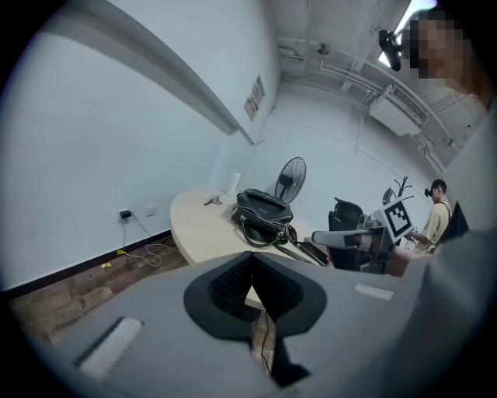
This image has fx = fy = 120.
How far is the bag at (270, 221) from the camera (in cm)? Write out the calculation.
Actual size ≈ 21.7 cm
Edges: (234, 212), (290, 227)
Size in pixels = sqrt((290 - 234)^2 + (227 - 212)^2) = 58 px
Distance from the camera = focal length * actual size / size in pixels = 120 * 21.7 / 58 = 44.9 cm
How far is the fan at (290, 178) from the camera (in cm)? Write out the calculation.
Actual size ≈ 37.7 cm
Edges: (280, 173), (302, 184)
Size in pixels = sqrt((302 - 280)^2 + (184 - 173)^2) = 25 px
Distance from the camera = focal length * actual size / size in pixels = 120 * 37.7 / 25 = 181.0 cm
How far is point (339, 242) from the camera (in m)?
0.158
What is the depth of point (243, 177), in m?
2.036
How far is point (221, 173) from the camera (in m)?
1.609
